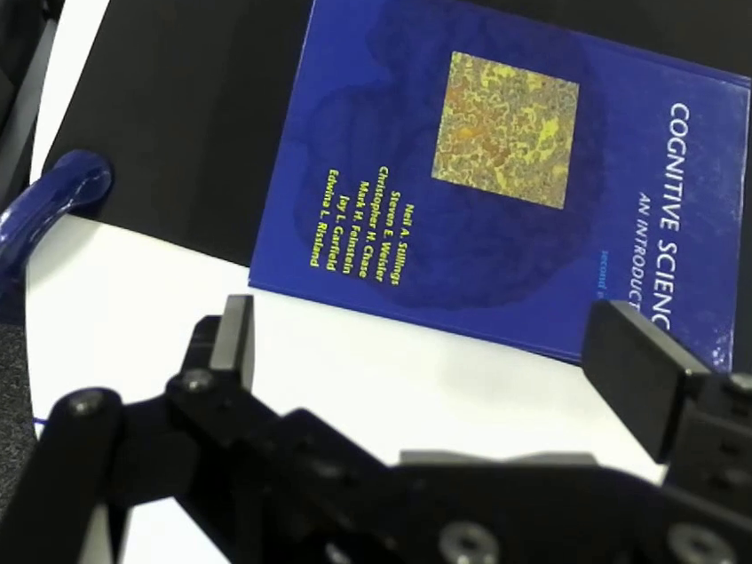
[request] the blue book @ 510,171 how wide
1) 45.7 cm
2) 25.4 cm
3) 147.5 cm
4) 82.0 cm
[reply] 2) 25.4 cm
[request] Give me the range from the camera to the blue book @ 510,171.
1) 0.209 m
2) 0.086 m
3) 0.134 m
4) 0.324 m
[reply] 4) 0.324 m
